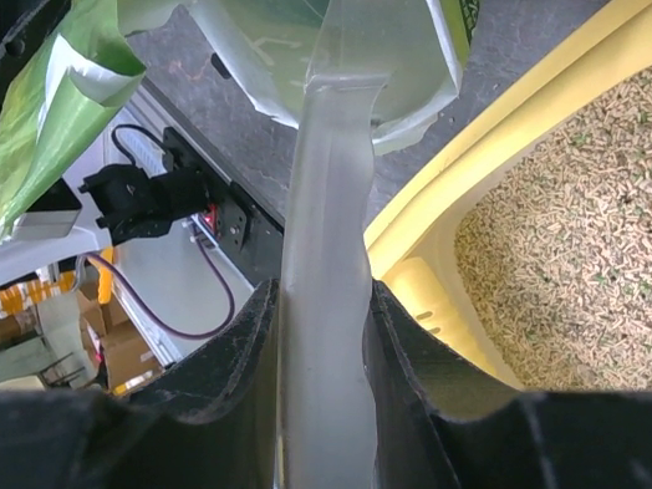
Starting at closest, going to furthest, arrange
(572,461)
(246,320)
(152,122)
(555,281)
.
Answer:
(572,461) → (246,320) → (555,281) → (152,122)

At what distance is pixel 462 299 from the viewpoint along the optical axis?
42.7cm

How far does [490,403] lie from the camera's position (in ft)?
0.226

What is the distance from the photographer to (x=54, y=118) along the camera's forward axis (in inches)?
6.58

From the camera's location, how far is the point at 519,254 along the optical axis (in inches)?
14.81

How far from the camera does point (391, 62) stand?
160 millimetres

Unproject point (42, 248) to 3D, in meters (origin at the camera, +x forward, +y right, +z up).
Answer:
(0.555, -0.292, -0.004)

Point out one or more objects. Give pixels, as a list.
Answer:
- litter box (504, 115)

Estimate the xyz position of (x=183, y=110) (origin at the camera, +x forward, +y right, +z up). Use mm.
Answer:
(696, -186, 176)

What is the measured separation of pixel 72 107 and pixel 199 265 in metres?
0.667

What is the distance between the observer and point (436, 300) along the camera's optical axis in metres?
0.359

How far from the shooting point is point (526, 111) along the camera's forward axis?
19.8 cm

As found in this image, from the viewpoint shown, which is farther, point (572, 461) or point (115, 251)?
point (115, 251)

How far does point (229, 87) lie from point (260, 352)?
1.803 feet

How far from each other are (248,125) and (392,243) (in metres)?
0.328

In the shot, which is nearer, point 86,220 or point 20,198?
point 20,198

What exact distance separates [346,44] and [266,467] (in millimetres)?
117

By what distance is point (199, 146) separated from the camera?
0.692 m
